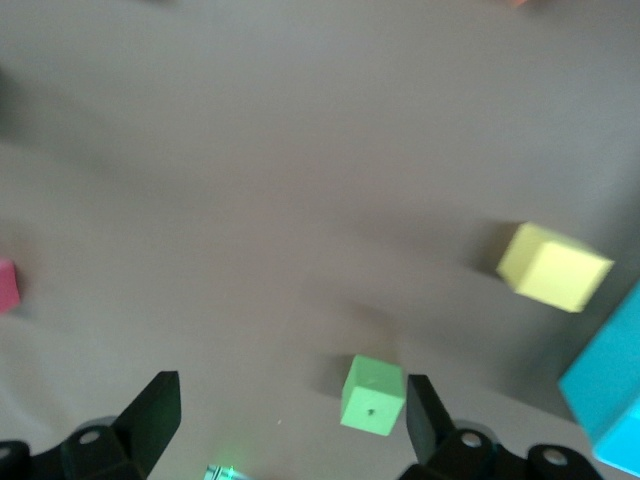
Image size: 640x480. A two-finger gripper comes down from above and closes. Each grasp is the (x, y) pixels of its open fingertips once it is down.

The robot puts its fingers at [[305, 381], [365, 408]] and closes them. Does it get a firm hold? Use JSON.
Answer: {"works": false, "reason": "finger_hits_object"}

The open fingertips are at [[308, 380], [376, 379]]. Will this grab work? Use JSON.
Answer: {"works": false, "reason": "finger_hits_object"}

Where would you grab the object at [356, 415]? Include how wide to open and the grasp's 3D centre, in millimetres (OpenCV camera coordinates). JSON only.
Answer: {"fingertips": [[338, 384], [403, 402]], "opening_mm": 83, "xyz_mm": [60, 188, 478]}

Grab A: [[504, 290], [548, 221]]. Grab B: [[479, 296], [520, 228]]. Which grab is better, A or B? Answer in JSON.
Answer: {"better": "A", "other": "slips"}

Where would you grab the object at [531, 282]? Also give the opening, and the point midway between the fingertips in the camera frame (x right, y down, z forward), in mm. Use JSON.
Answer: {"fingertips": [[531, 300], [566, 228]], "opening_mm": 85, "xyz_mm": [235, 25, 399]}

